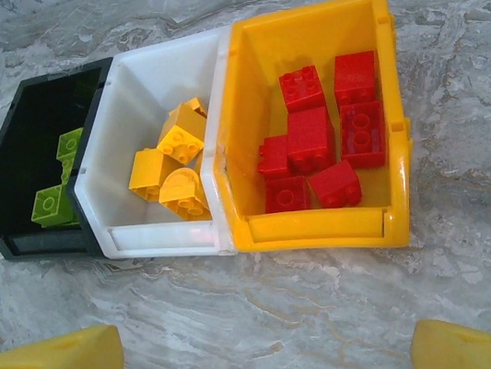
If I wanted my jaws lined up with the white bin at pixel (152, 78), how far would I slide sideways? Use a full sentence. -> Laterally, the white bin at pixel (152, 78) lies away from the gripper tips by 10.6 centimetres to the left.
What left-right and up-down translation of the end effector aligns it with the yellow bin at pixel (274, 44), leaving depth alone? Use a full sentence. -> To aim the arm at the yellow bin at pixel (274, 44), jog it 1.0 centimetres to the right and 6.5 centimetres up.
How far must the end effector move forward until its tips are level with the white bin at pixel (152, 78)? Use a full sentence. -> The forward distance from the fingertips along the gripper's pointing direction to the white bin at pixel (152, 78) is 29.4 centimetres.
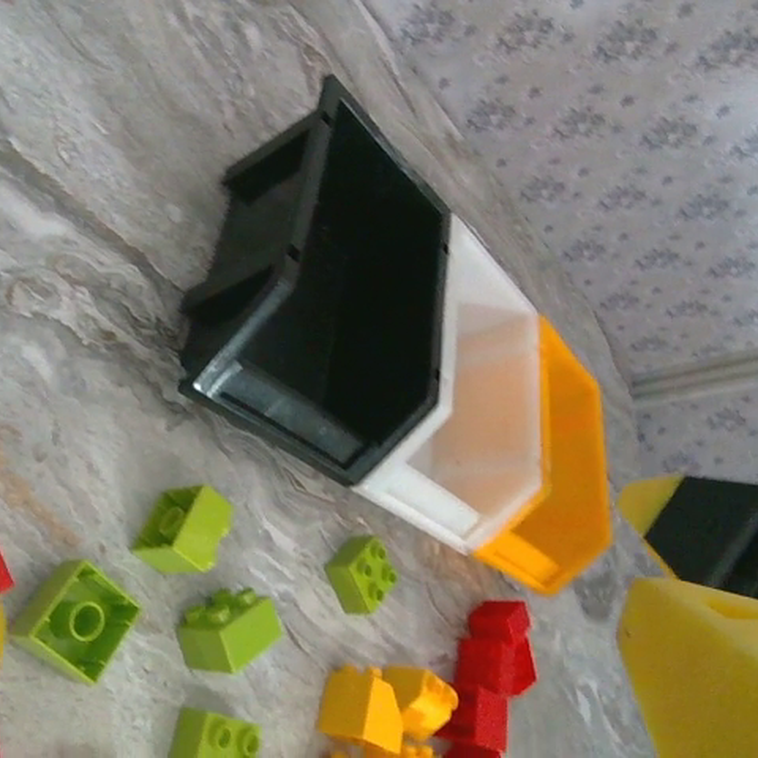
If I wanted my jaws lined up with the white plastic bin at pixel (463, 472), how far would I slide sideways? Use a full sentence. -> Laterally, the white plastic bin at pixel (463, 472) lies away from the gripper tips by 10.8 centimetres to the right.
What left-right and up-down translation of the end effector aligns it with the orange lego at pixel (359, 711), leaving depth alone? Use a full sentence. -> To aim the arm at the orange lego at pixel (359, 711), jog it 2.6 centimetres to the right and 21.0 centimetres down.
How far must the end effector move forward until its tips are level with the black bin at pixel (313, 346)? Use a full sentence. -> The forward distance from the fingertips along the gripper's pointing direction to the black bin at pixel (313, 346) is 28.3 centimetres.
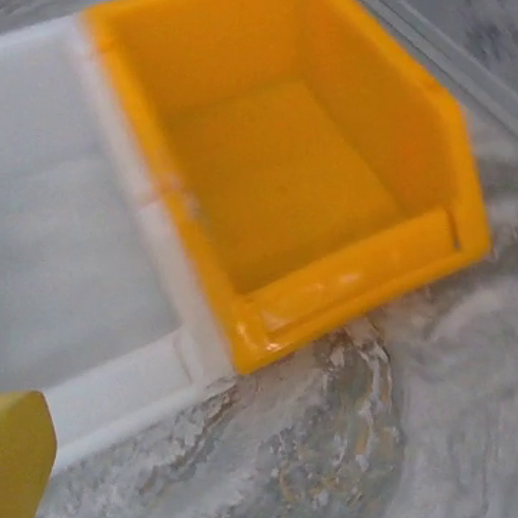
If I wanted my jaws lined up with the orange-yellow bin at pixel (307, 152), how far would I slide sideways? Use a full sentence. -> Laterally, the orange-yellow bin lies away from the gripper tips by 0.9 centimetres to the left.
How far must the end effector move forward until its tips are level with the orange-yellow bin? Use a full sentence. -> The forward distance from the fingertips along the gripper's pointing direction to the orange-yellow bin is 22.6 centimetres.
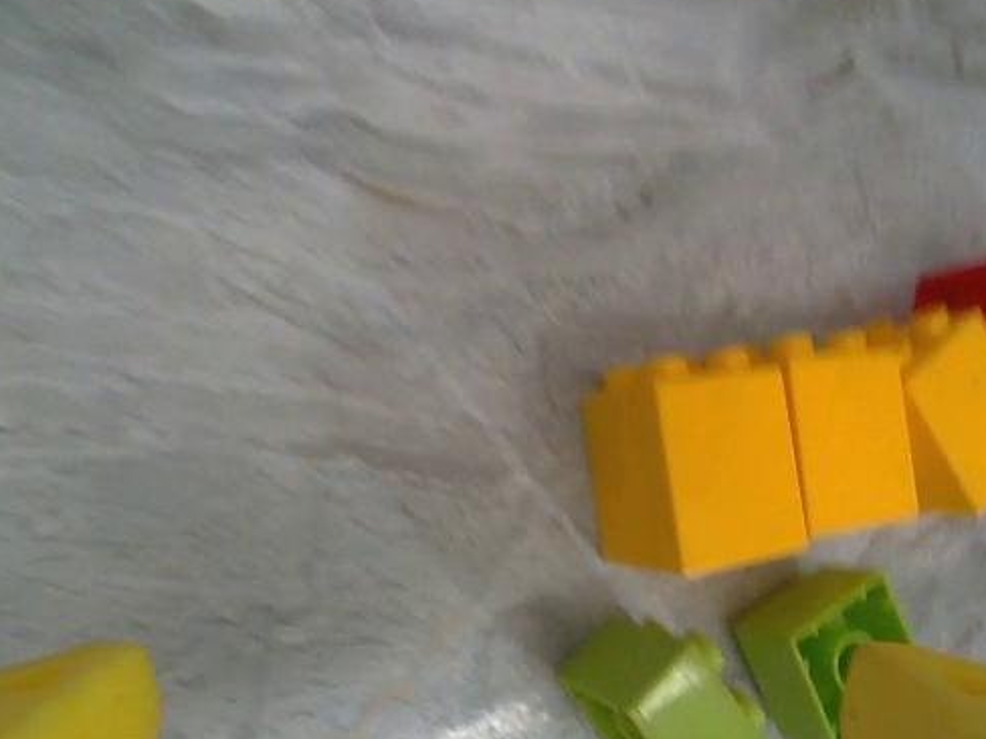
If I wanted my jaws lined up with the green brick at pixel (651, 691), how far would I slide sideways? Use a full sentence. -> Laterally, the green brick at pixel (651, 691) lies away from the gripper tips by 2.9 centimetres to the right.
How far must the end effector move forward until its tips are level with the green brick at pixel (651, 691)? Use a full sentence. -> The forward distance from the fingertips along the gripper's pointing direction to the green brick at pixel (651, 691) is 4.1 centimetres.
